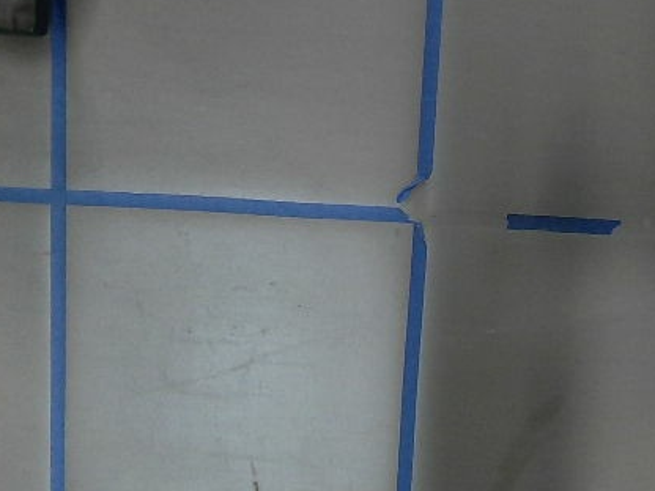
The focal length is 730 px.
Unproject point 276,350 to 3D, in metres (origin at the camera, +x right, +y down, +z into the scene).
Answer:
(-0.034, 0.071, 0.494)

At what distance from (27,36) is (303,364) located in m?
0.275

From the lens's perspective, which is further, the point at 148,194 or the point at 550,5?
the point at 148,194

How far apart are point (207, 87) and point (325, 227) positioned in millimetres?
117

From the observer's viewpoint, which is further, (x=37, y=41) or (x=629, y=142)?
(x=37, y=41)

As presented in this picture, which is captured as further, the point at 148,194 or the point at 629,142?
the point at 148,194

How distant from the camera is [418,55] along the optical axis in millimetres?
464

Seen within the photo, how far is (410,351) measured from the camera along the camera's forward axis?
48.5cm

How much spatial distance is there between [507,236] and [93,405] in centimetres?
30.3

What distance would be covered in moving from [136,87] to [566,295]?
31.1 centimetres

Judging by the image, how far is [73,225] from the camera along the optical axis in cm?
50.0

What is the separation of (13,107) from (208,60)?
13.2 cm

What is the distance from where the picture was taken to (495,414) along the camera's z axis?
0.482 m

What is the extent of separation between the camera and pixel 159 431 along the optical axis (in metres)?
0.509

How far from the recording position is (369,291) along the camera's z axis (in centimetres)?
48.3

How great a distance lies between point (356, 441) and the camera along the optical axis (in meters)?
0.495

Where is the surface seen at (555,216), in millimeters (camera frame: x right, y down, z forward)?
(148, -19, 465)

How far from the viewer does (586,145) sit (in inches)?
18.05

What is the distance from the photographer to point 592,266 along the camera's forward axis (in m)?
0.466

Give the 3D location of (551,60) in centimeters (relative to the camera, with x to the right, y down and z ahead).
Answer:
(14.2, -11.8, 45.6)

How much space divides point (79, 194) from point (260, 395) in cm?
17.9
